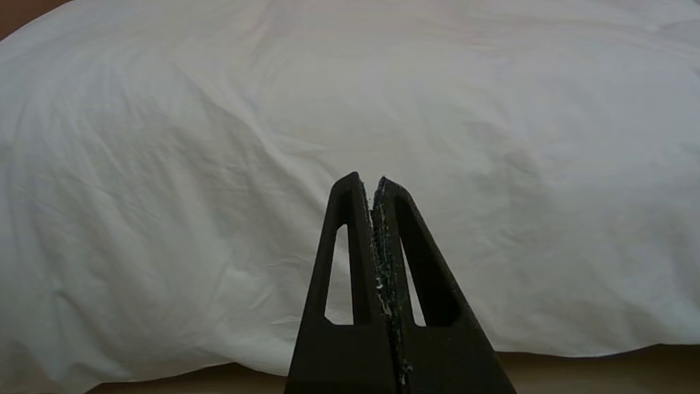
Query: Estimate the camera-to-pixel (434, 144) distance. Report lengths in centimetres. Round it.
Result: 52 centimeters.
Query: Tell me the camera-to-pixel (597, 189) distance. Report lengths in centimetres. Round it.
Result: 52 centimeters.
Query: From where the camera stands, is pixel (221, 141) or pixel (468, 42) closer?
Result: Pixel (221, 141).
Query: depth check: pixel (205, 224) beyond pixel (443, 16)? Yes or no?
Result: No.
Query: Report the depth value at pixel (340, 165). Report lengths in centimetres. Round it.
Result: 52 centimeters.
